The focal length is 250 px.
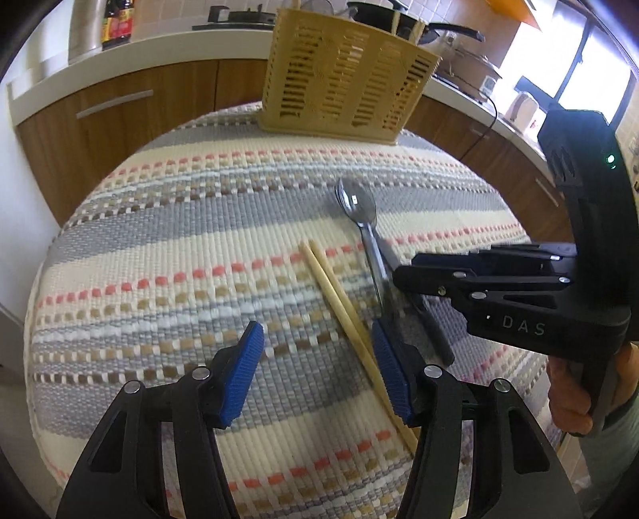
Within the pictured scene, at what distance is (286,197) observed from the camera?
0.192 metres

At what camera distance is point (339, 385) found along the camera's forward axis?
0.125 meters

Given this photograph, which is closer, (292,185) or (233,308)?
(233,308)

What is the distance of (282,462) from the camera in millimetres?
95

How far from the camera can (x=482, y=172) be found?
2.755 ft

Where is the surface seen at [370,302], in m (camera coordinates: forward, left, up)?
(0.159, -0.034, -0.024)

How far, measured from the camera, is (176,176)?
0.177m

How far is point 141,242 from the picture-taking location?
138mm

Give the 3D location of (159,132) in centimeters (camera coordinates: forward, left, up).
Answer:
(30.7, 27.2, 22.5)

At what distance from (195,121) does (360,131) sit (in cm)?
20.2

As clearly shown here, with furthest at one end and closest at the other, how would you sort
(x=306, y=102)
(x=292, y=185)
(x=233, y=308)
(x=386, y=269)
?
(x=306, y=102), (x=292, y=185), (x=386, y=269), (x=233, y=308)

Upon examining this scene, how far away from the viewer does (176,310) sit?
0.124 meters

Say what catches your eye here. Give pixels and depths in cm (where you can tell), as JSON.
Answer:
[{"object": "tan slotted utensil basket", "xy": [343, 80], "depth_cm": 20.3}, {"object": "pan", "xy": [383, 12]}, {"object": "spoons", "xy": [357, 201], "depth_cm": 19.2}, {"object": "striped tablecloth", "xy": [179, 239], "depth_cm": 14.8}]

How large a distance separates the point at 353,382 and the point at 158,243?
0.502 ft

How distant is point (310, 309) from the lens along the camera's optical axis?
5.74 inches

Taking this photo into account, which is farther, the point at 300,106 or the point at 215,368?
the point at 300,106

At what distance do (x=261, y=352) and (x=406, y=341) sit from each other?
0.092 m

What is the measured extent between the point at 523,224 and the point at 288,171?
1.037 metres
